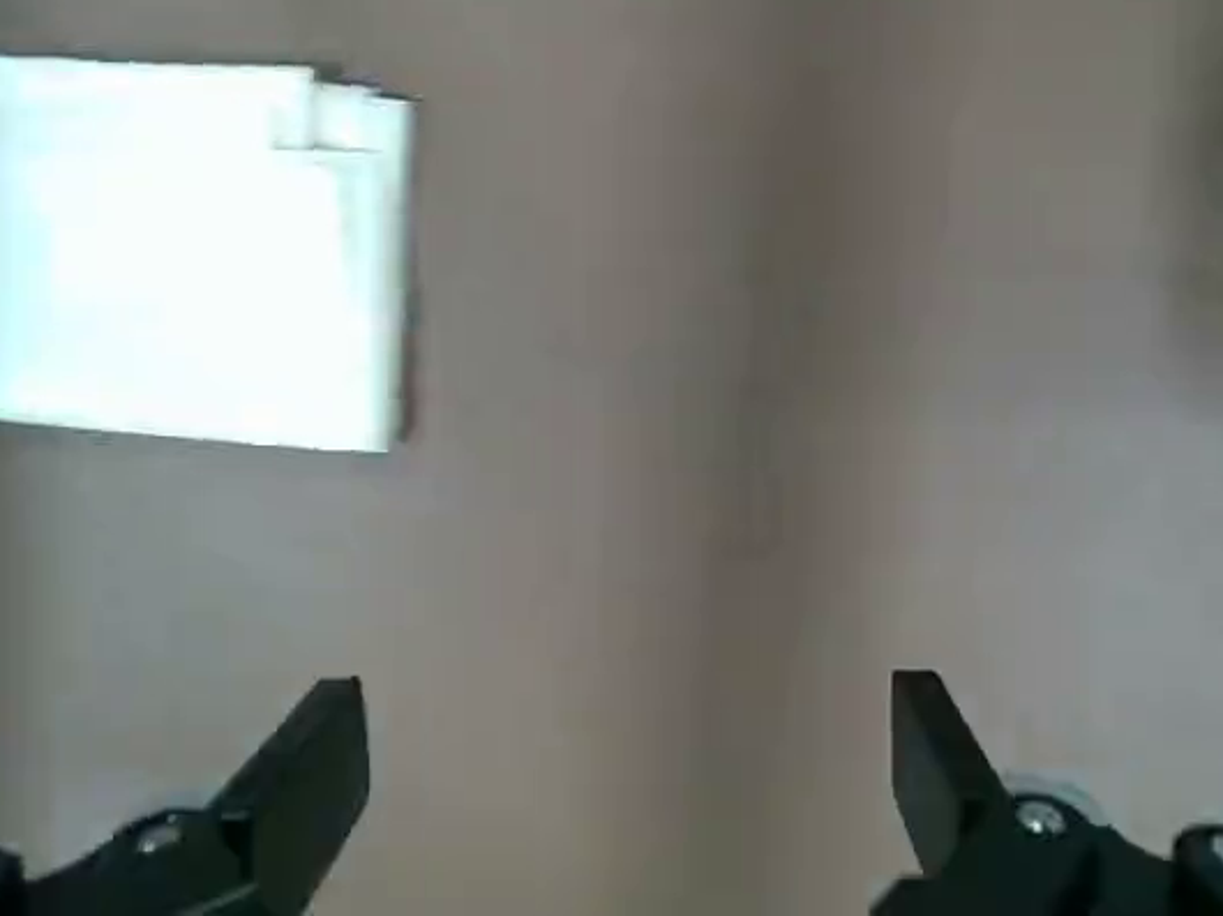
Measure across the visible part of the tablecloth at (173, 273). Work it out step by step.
Physical size ≈ 26.2 cm
Endpoints: (167, 435), (182, 64)
Size in pixels = sqrt((182 - 167)^2 + (435 - 64)^2) = 371 px
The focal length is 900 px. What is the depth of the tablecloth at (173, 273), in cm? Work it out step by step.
Depth = focal length * physical size / size in pixels = 900 * 26.2 / 371 = 63.6 cm
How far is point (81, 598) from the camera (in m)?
0.668
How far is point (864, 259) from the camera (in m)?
0.605
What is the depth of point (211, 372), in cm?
63.8
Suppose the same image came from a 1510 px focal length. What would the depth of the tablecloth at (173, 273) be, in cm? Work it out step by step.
Depth = focal length * physical size / size in pixels = 1510 * 26.2 / 371 = 106.6 cm
